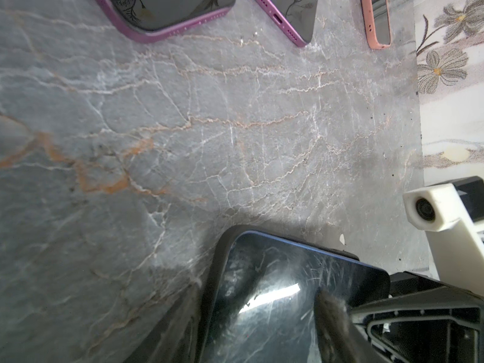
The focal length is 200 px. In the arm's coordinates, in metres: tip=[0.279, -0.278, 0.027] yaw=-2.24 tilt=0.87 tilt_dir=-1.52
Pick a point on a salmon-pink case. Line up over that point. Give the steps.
Salmon-pink case: at (371, 33)
Spot straight below the gripper: (242, 290)
Offset right in the picture ≈ 0.212 m
Offset up in the picture ≈ 0.235 m
Picture right, in the arm's axes = (cos(yaw), sin(yaw)) = (cos(-2.24), sin(-2.24)) = (-0.620, -0.784)
Picture up, in the arm's axes = (-sin(yaw), cos(yaw)) = (0.784, -0.620)
Move = offset right × picture right + offset up × picture up = 0.212 × (-0.620, -0.784) + 0.235 × (0.784, -0.620) = (0.053, -0.312) m
New position = tip + move = (0.279, -0.278) + (0.053, -0.312) = (0.332, -0.590) m
Distance to move = √(0.053² + (-0.312)²) = 0.316 m
Already lined up (within 0.02 m)? 0.316 ≥ 0.02, so no
